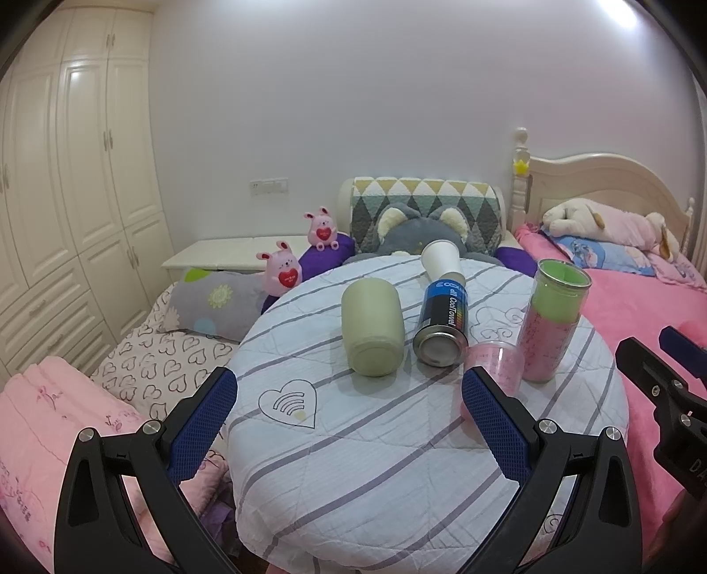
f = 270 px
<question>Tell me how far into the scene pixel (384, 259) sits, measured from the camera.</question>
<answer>About 56.4 centimetres from the camera.</answer>
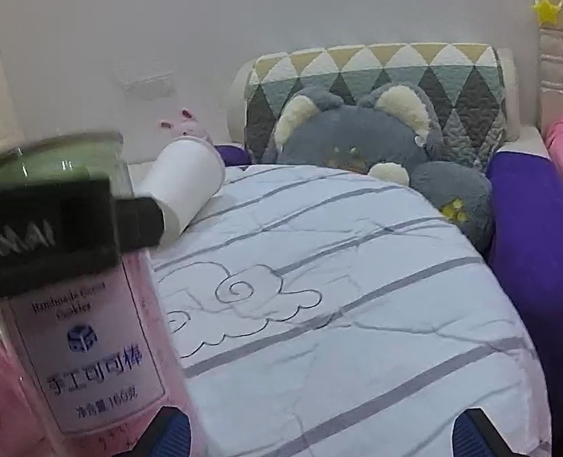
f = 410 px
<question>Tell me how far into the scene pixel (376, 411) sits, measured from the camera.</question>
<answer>About 15.7 centimetres from the camera.</answer>
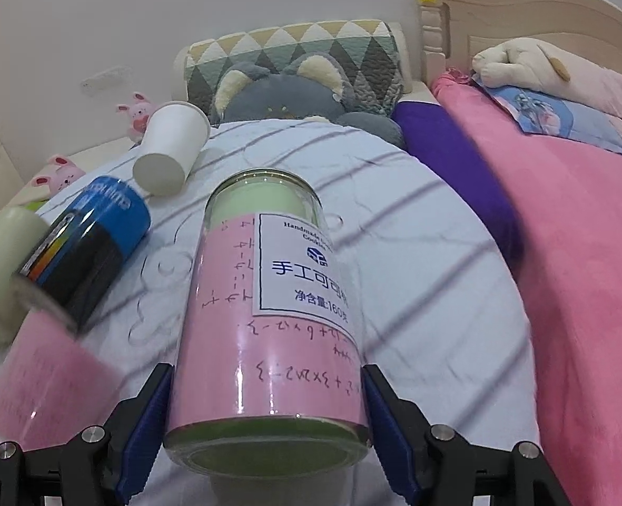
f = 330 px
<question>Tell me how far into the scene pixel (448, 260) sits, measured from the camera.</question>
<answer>About 18.8 centimetres from the camera.</answer>
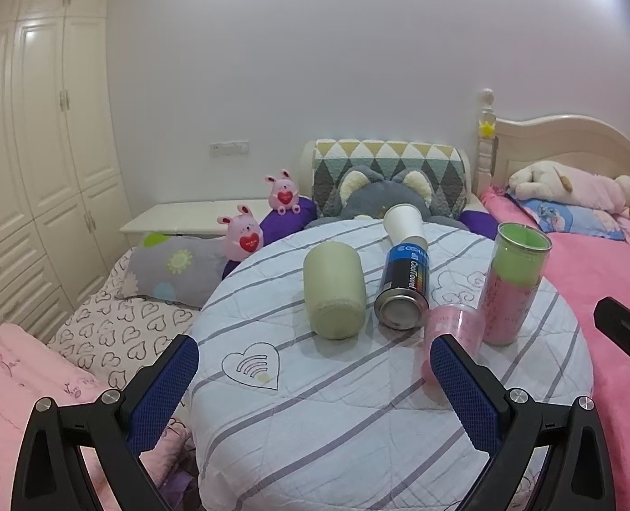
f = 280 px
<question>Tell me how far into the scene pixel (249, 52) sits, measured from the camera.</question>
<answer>About 108.1 centimetres from the camera.</answer>
